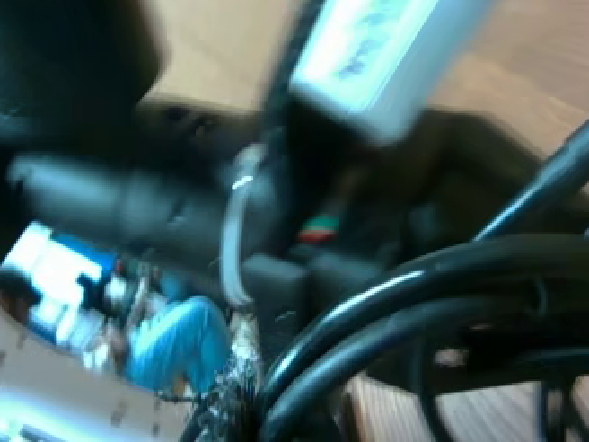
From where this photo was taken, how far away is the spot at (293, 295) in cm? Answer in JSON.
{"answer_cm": 12.0}
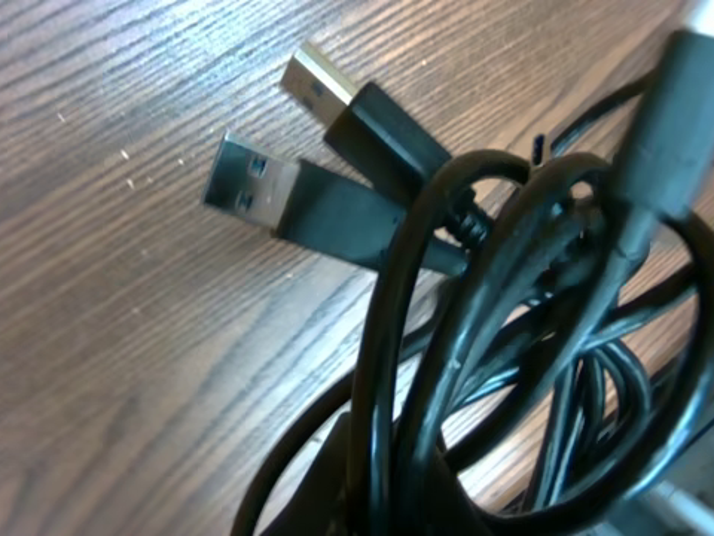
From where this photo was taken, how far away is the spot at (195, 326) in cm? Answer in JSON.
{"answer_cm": 21.1}
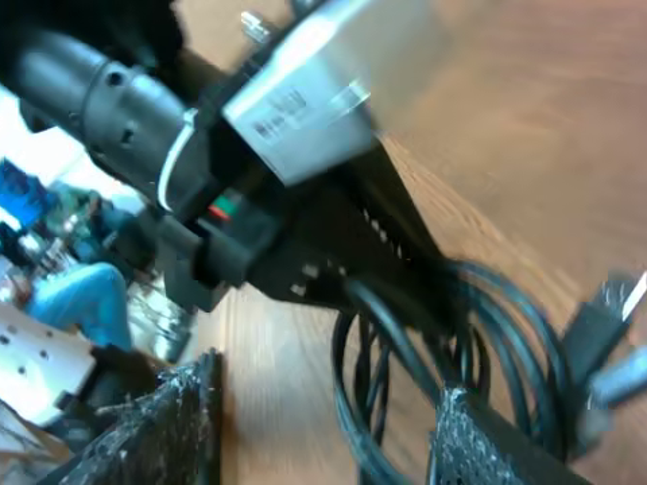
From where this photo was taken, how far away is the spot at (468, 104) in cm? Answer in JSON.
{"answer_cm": 64.1}
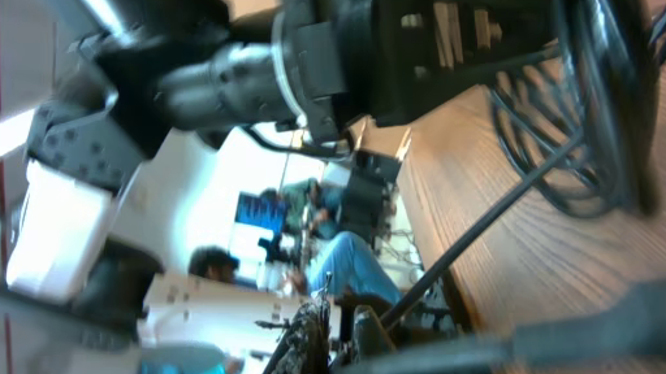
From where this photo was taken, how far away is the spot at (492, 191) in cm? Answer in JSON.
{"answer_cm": 52.9}
